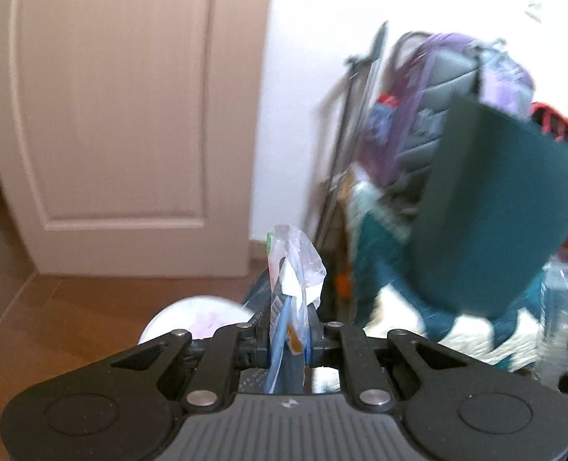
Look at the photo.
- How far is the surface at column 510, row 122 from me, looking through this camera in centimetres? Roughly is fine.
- 22 cm.
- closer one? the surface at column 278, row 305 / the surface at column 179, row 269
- The surface at column 278, row 305.
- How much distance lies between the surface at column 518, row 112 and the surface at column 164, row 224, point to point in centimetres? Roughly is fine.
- 88 cm.
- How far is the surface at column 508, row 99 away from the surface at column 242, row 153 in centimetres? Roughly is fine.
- 59 cm.
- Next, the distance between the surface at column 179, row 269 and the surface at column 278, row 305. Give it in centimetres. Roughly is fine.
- 81 cm.
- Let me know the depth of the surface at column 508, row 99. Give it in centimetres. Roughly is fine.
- 41 cm.
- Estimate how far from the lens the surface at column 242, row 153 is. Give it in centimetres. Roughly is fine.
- 67 cm.
